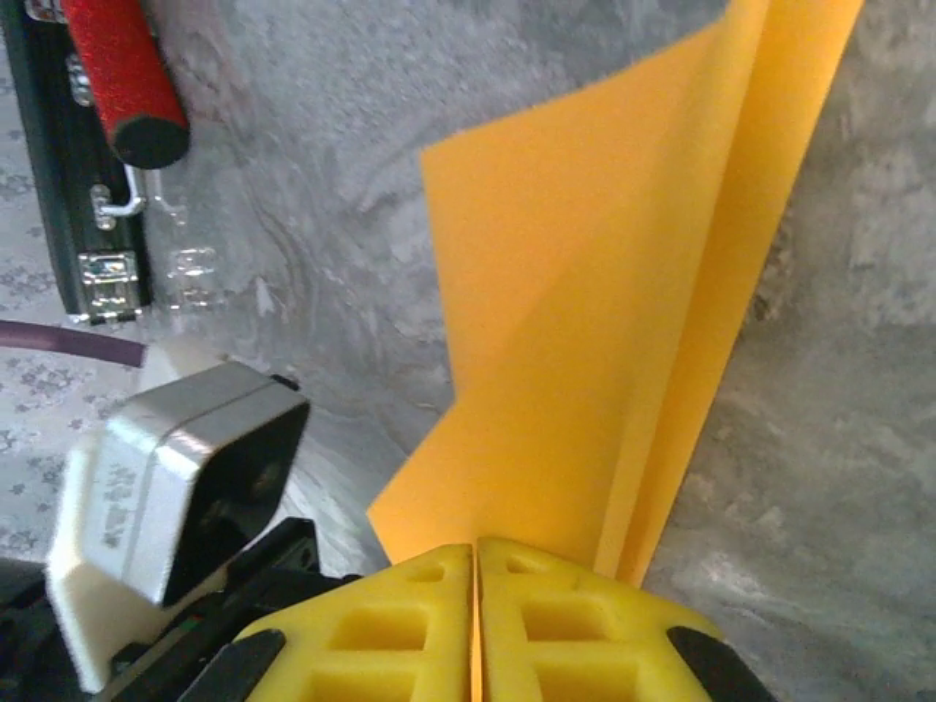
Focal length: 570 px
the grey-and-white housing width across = 0.042 meters.
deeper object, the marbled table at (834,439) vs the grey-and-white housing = The grey-and-white housing.
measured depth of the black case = 0.446 meters.
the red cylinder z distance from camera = 0.299 meters.
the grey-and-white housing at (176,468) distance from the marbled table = 0.107 meters.
